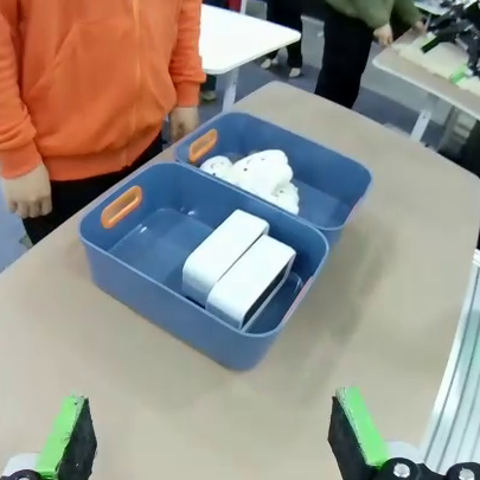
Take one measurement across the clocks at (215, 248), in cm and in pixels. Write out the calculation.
True span: about 4.7 cm
Endpoints: (205, 239), (233, 263)
Span in the image = sqrt((233 - 205)^2 + (263 - 239)^2) = 37 px
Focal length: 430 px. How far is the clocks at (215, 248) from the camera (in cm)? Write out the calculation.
Depth = focal length * true span / span in the image = 430 * 4.7 / 37 = 54.6 cm
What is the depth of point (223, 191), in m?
0.589
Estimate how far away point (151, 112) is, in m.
0.702
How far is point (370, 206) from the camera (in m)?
0.745
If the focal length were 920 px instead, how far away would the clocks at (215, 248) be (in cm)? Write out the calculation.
Depth = focal length * true span / span in the image = 920 * 4.7 / 37 = 116.9 cm
